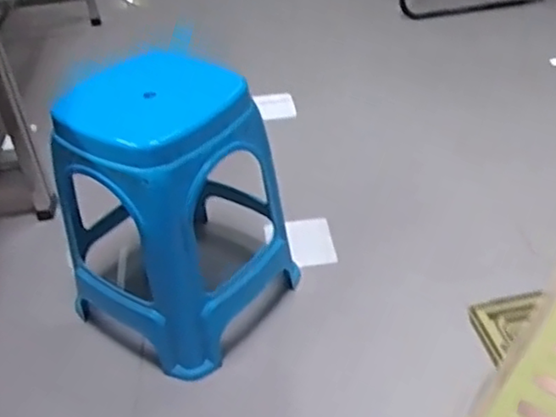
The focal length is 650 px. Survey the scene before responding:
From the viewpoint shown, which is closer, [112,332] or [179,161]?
[179,161]

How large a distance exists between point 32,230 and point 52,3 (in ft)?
3.988

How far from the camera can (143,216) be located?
3.284 ft

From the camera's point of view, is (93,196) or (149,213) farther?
(93,196)

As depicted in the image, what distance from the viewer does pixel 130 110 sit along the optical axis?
1.063m

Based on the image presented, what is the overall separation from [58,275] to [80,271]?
0.572ft

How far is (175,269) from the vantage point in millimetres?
1059

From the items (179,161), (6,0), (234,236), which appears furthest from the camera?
(6,0)

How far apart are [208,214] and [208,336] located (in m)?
0.416

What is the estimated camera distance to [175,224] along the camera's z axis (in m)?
1.024

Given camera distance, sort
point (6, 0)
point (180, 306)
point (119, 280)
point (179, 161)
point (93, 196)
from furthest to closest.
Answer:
point (6, 0), point (119, 280), point (93, 196), point (180, 306), point (179, 161)

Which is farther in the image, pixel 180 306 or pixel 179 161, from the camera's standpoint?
pixel 180 306

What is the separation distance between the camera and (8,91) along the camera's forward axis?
4.417 feet

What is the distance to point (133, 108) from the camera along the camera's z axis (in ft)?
3.487

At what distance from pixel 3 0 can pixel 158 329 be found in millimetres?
1549

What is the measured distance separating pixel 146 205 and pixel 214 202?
497 millimetres

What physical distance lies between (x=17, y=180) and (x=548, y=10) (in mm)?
1989

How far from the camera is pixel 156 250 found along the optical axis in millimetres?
1030

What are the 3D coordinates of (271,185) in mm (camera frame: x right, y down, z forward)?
(-12, -42, 1173)

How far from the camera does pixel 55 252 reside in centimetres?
141.9

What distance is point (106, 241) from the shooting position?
131.7cm

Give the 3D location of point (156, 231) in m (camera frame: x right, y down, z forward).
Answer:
(-0.191, 0.037, 1.017)

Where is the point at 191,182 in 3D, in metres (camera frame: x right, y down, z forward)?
(-0.134, -0.040, 1.006)
